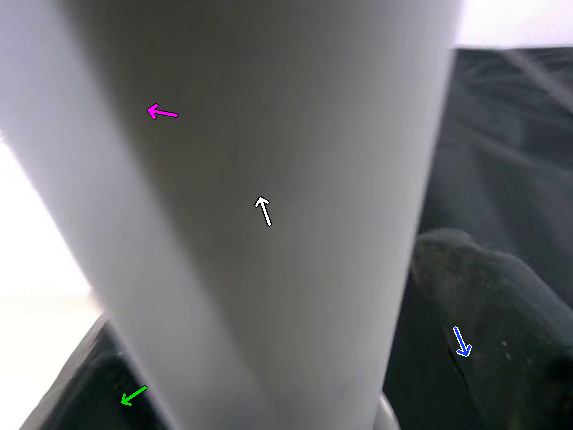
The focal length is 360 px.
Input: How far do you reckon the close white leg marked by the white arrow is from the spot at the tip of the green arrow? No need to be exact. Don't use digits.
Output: Four centimetres.
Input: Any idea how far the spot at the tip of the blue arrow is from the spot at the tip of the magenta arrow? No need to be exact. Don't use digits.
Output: Eight centimetres.
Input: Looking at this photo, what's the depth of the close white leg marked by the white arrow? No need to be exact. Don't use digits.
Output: Six centimetres.
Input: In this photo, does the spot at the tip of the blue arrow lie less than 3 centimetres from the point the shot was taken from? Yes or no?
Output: No.
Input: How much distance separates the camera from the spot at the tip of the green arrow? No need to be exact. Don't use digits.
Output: Six centimetres.
